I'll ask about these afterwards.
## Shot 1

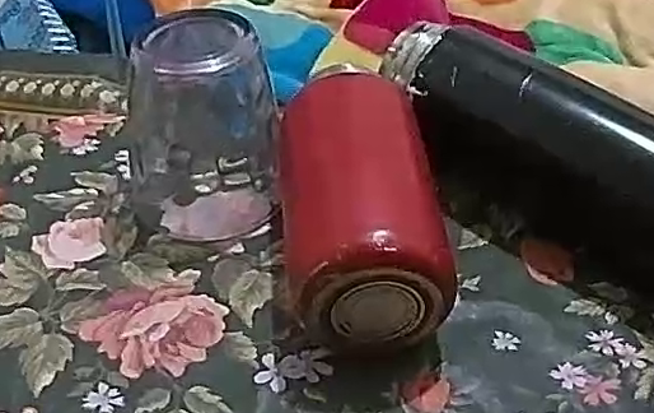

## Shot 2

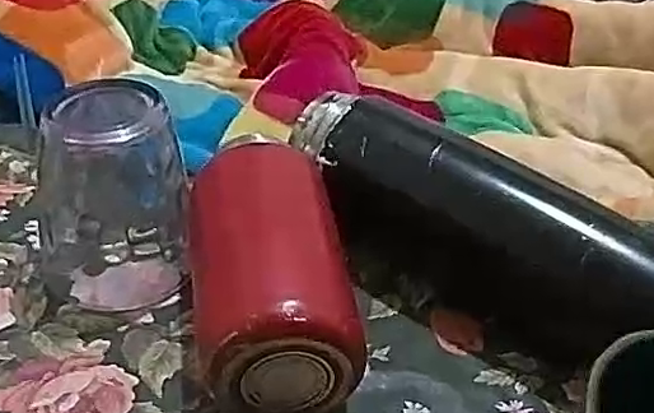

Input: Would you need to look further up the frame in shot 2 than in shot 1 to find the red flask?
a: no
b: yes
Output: a
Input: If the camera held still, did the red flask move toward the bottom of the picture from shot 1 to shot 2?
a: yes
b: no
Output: a
